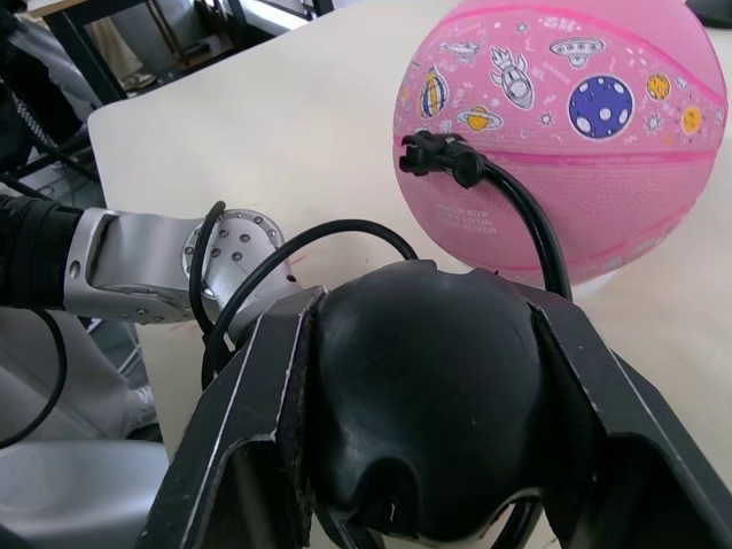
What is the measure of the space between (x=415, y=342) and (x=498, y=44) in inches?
7.27

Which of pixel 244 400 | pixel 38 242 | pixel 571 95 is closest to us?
pixel 244 400

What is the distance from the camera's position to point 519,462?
0.197 feet

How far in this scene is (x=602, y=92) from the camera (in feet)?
0.60

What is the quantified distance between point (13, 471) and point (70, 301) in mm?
224

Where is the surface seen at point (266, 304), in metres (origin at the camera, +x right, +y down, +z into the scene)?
(-0.053, 0.016, 0.239)

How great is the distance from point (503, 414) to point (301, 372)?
0.098 feet

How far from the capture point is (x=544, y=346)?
0.07m

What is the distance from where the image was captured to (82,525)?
0.37 meters

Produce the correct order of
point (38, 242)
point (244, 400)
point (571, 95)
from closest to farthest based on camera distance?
1. point (244, 400)
2. point (571, 95)
3. point (38, 242)

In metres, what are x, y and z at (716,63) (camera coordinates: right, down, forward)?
(0.163, -0.098, 0.203)

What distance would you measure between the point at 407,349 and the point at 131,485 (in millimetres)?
447

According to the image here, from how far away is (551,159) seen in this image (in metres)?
0.19

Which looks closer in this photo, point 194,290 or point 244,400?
point 244,400

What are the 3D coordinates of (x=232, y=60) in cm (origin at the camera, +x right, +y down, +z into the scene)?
(-22.2, -35.6, 73.4)

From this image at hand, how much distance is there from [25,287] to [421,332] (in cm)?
24.9

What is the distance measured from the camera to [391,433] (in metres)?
0.06

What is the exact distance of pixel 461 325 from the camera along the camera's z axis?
6.7cm

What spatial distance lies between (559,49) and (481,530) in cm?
19.6

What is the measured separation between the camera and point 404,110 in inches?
9.39

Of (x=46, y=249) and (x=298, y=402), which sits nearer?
(x=298, y=402)

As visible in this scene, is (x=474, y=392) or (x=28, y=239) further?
(x=28, y=239)

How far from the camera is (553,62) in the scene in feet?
0.62
